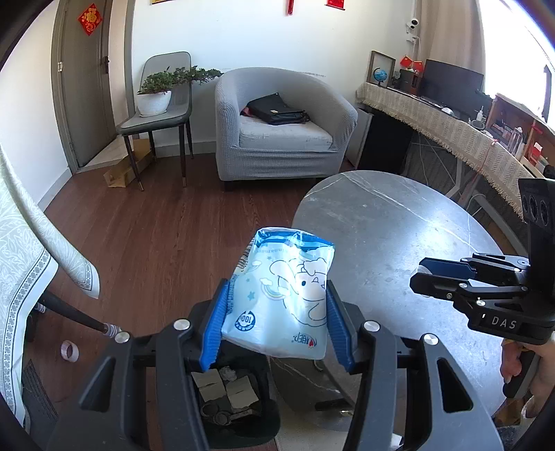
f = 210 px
[INFO] the potted plant at pixel (156, 101) depth estimate: 902 mm
[INFO] farther of the round grey marble table at pixel (381, 222) and the light blue tissue packet at pixel (284, 292): the round grey marble table
[INFO] point (435, 270) z-depth: 159 mm
[INFO] distance the grey armchair at pixel (281, 128) to the round grey marble table at pixel (381, 222): 876 mm
[INFO] the dark trash bin at pixel (239, 403) depth (from camera): 416 mm
[INFO] point (356, 79) vs the grey armchair at pixel (281, 128) farther: point (356, 79)
